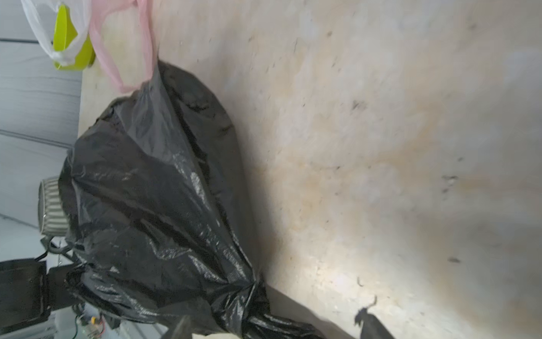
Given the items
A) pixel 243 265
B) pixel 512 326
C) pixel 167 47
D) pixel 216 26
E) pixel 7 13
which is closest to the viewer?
pixel 512 326

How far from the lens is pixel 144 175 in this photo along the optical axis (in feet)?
0.64

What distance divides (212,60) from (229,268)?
0.598 feet

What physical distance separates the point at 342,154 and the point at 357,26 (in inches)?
2.87

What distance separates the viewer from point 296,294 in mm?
181

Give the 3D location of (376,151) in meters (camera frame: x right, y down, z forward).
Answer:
(0.061, -0.010, 0.146)

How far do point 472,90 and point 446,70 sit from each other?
0.01 metres

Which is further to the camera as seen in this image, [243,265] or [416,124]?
[243,265]

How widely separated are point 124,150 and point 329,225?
16.4 cm

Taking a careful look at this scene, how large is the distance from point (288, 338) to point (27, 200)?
0.67m

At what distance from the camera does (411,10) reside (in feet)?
0.44

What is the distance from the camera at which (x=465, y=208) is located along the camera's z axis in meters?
0.12

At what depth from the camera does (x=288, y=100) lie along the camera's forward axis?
0.19m

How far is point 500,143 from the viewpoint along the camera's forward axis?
110mm

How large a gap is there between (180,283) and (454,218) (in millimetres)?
170

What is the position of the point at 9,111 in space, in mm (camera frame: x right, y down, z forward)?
(-525, -110, 529)

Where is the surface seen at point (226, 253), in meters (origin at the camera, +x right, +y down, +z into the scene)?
(-0.031, 0.054, 0.176)

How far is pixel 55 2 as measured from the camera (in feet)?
0.99

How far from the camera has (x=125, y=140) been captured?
205mm

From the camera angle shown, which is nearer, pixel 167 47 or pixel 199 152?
pixel 199 152

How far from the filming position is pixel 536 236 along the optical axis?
0.331ft

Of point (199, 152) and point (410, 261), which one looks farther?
point (199, 152)

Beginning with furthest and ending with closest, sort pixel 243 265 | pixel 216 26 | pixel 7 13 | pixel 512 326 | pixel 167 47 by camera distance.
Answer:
1. pixel 7 13
2. pixel 167 47
3. pixel 216 26
4. pixel 243 265
5. pixel 512 326
